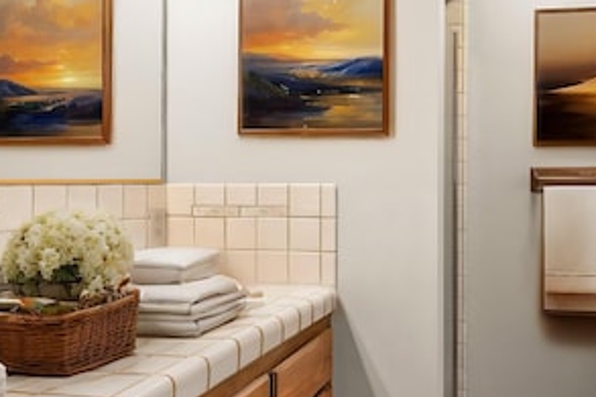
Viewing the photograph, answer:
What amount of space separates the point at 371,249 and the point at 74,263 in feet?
3.01

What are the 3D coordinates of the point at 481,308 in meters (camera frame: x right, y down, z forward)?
(0.84, 0.50, 2.82)

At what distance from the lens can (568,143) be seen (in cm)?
263

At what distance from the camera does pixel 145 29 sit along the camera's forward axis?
2.01m

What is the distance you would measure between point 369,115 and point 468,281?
129cm

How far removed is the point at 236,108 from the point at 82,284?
3.15 feet

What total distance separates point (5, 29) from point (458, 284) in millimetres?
2002

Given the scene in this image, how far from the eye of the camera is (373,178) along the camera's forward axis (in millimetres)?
1869

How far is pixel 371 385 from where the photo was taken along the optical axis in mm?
1884

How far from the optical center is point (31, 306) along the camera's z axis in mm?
1140

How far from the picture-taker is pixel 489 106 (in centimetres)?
277

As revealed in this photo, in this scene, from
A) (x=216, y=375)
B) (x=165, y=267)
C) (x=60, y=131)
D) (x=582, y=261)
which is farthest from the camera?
(x=582, y=261)

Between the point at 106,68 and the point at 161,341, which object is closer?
the point at 161,341

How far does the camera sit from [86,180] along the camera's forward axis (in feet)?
6.08

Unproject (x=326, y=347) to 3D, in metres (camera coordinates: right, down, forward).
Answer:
(0.09, 0.42, 1.84)

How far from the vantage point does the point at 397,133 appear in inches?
72.4

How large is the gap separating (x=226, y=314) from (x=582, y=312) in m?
1.78

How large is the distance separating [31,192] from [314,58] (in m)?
0.82

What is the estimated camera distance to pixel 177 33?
6.85 feet

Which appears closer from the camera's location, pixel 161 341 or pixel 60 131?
pixel 161 341

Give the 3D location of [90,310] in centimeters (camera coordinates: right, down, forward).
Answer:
(-32, 18, 113)

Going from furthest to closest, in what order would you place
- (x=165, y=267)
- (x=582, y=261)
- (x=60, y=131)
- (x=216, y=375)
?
(x=582, y=261) → (x=60, y=131) → (x=165, y=267) → (x=216, y=375)

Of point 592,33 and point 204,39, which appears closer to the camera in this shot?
point 204,39
